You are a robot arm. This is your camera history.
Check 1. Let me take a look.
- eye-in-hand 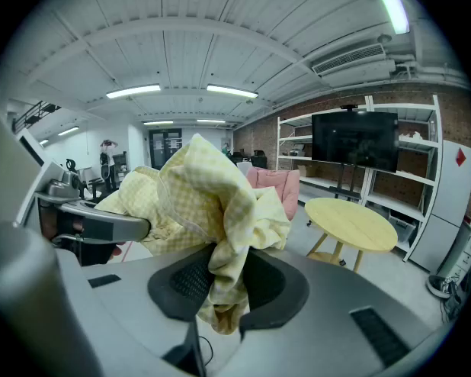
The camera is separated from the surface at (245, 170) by 2.72 m.
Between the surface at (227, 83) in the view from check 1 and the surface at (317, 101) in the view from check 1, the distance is 2.22 m.
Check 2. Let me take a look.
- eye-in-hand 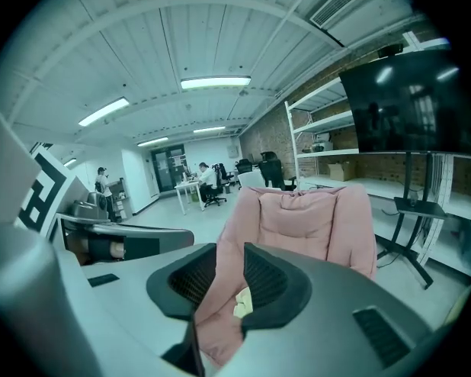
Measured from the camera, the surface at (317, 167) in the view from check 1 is 2.39 m away.
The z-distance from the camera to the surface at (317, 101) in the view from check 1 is 2.01 m.
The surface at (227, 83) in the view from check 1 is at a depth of 2.30 m.
